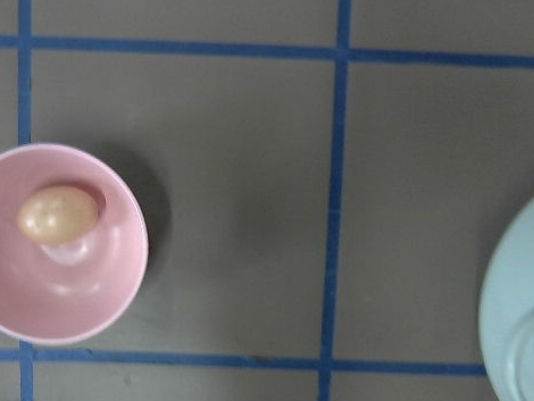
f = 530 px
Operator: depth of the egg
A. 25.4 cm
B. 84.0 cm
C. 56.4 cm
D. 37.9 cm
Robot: D.
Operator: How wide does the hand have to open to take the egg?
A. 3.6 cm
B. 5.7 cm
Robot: B.
